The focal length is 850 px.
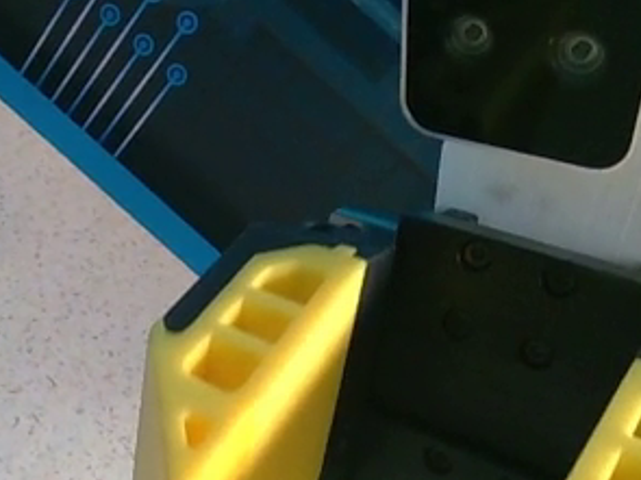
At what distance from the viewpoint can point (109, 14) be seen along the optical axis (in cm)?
69.2

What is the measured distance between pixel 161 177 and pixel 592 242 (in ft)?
1.97

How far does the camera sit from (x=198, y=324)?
14.5cm

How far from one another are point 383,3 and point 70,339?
0.33 meters

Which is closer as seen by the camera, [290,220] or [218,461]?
[218,461]

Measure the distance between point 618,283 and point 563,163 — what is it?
0.92 inches

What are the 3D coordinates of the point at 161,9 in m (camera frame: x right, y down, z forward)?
(-0.129, -0.185, 0.682)

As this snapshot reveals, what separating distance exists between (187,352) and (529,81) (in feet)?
0.25

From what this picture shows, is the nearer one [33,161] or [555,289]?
[555,289]

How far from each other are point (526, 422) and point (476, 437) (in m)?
0.01

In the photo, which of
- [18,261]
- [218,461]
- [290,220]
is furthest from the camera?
[290,220]

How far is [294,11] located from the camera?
66.1 cm

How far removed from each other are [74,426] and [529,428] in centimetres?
37.4

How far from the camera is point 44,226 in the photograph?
0.59 metres

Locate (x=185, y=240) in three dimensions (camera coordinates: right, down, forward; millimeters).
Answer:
(-117, 0, 727)

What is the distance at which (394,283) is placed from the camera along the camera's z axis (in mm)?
178

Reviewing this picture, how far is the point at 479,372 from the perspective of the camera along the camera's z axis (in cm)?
17.5

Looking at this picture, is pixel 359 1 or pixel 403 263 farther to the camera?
pixel 359 1

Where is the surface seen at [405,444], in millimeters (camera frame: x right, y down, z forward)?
(18, 44, 183)

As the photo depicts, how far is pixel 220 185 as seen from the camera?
728 mm

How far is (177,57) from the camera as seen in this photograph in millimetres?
693

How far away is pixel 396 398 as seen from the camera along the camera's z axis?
0.606 ft

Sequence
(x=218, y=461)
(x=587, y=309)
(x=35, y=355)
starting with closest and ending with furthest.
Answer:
(x=218, y=461) < (x=587, y=309) < (x=35, y=355)
